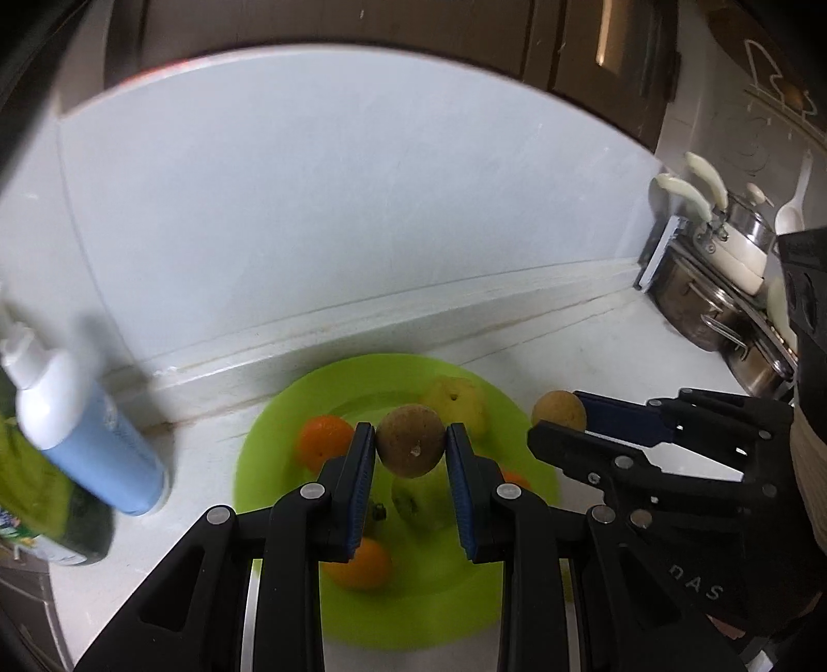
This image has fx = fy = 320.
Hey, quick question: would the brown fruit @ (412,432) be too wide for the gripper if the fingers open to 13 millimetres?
yes
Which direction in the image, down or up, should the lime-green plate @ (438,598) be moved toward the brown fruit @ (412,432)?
up
